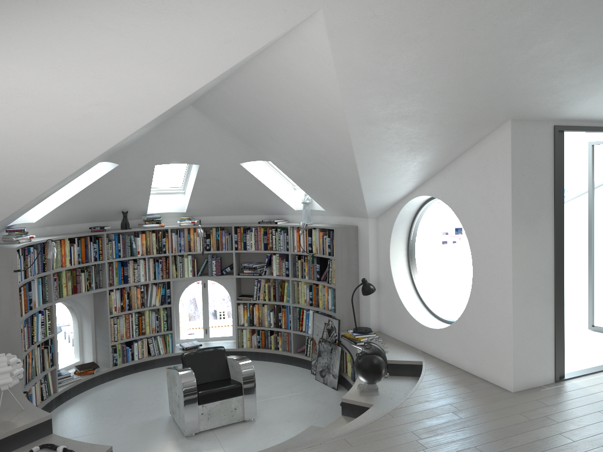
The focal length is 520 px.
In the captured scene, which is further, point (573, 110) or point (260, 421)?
point (260, 421)

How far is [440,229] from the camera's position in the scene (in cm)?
3298

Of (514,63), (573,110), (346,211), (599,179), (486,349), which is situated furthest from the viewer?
(599,179)

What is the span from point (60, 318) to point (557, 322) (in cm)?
2569

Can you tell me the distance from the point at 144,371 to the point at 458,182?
514cm

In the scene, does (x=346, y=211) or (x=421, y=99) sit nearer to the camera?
(x=421, y=99)

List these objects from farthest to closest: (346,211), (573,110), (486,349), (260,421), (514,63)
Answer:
1. (346,211)
2. (260,421)
3. (486,349)
4. (573,110)
5. (514,63)

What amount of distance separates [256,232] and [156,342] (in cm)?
217

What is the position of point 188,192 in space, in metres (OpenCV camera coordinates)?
(-1.66, -0.26, 7.67)

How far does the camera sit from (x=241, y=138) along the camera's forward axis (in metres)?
6.16

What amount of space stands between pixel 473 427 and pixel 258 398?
3.08 metres

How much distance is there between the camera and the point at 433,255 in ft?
77.2

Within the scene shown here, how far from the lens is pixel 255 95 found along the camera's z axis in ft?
15.0

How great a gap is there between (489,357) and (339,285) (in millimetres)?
2292

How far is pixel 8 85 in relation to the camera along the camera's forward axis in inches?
115

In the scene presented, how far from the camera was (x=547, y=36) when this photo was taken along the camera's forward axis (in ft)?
11.4

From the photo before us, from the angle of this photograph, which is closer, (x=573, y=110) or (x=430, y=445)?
(x=430, y=445)

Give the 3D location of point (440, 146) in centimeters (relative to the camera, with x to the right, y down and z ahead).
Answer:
(130, -60, 488)

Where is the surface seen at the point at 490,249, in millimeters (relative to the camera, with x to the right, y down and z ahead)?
(1771, 364, 4883)

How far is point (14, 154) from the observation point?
362 cm

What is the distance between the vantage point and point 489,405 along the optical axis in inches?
175

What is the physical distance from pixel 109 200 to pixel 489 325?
16.2 ft

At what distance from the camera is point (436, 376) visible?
5147 mm
